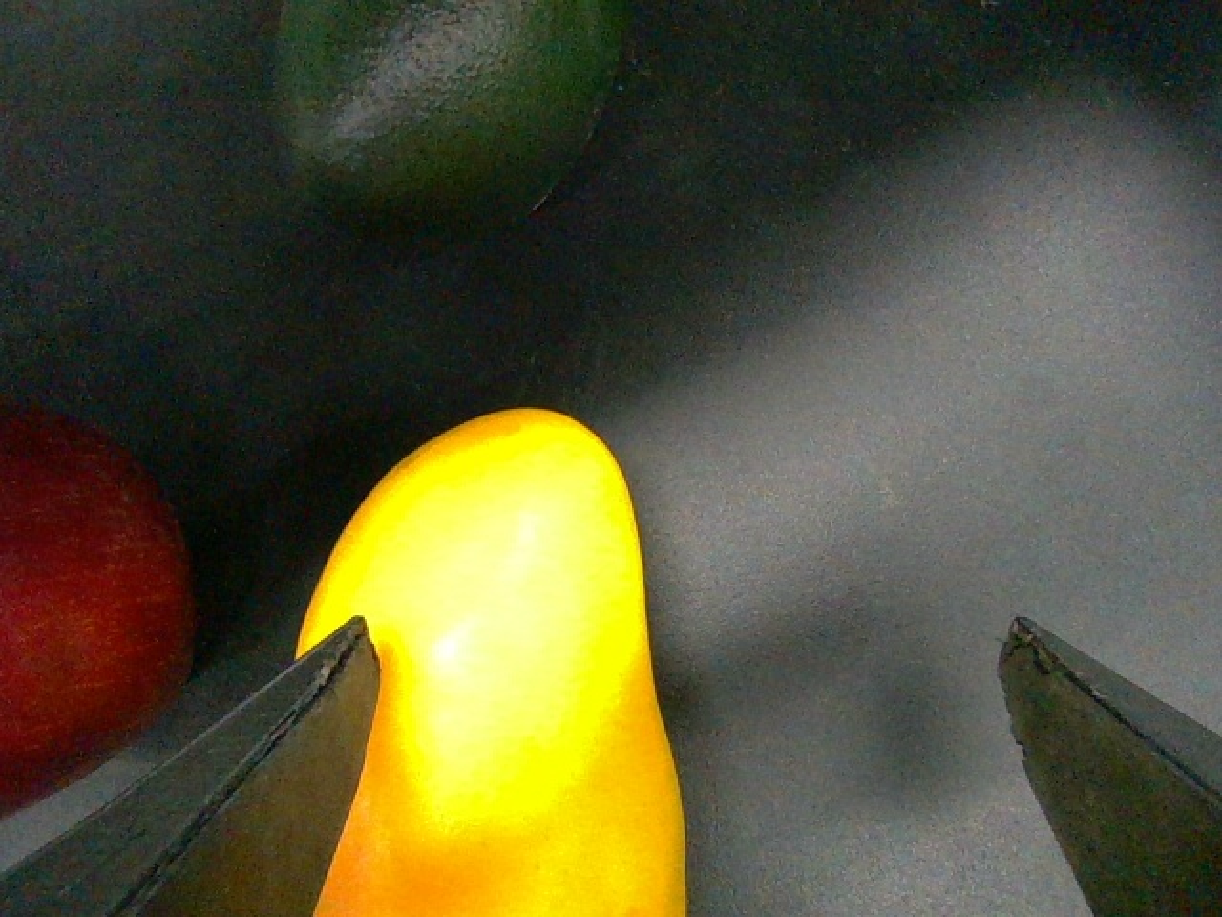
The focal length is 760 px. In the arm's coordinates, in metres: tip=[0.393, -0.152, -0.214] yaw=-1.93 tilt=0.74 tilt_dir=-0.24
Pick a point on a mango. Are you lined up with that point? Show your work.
Mango: pixel (505, 671)
Where the gripper would land, going straight down: (677, 636)
Error right in the picture ≈ -0.023 m
Error up in the picture ≈ -0.004 m
Picture right, in the arm's axes = (cos(yaw), sin(yaw)) = (cos(-1.93), sin(-1.93)) = (-0.352, -0.936)
Picture up, in the arm's axes = (-sin(yaw), cos(yaw)) = (0.936, -0.352)
Move = error right × picture right + error up × picture up = -0.023 × (-0.352, -0.936) + (-0.004) × (0.936, -0.352) = (0.004, 0.023) m
New position = tip + move = (0.393, -0.152) + (0.004, 0.023) = (0.397, -0.129) m
Distance to move = √(0.004² + 0.023²) = 0.023 m
Lined up (within 0.02 m)? 0.023 ≥ 0.02, so no
